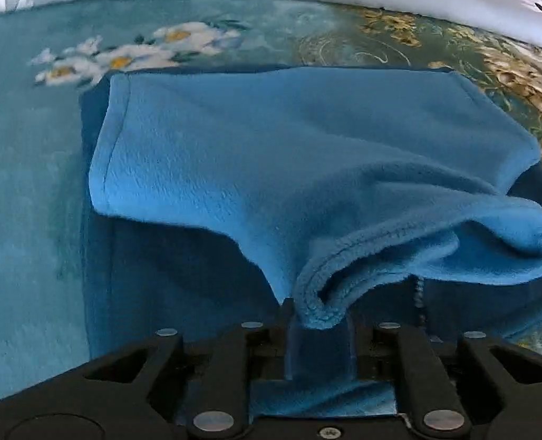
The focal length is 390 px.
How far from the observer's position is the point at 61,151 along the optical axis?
0.920ft

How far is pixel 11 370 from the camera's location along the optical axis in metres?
0.179

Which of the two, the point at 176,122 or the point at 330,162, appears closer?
the point at 330,162

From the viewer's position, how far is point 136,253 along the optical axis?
0.662ft

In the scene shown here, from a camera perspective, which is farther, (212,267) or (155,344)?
(212,267)

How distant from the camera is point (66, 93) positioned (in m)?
0.324

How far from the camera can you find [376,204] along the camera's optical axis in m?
0.165

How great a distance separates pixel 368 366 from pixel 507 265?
0.356 feet

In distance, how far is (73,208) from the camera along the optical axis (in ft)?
0.822

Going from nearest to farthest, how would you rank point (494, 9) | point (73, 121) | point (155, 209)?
point (155, 209), point (73, 121), point (494, 9)

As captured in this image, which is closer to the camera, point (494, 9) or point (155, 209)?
point (155, 209)

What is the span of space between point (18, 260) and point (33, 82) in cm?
20.8

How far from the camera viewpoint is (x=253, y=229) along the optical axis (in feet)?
0.574

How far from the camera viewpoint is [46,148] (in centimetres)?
28.0

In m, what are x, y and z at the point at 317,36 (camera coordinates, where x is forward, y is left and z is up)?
(0.436, -0.050, 0.221)

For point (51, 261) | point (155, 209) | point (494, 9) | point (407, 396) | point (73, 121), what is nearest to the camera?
point (407, 396)

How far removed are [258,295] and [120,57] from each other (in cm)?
30.4

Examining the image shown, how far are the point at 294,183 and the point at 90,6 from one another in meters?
0.440

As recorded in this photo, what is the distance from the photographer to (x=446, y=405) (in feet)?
0.199

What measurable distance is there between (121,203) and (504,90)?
1.599ft

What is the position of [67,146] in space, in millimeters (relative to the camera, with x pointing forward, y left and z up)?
(284, 166, 57)

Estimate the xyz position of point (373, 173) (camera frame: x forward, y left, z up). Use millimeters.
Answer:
(176, -47, 21)

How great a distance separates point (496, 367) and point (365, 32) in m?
0.489
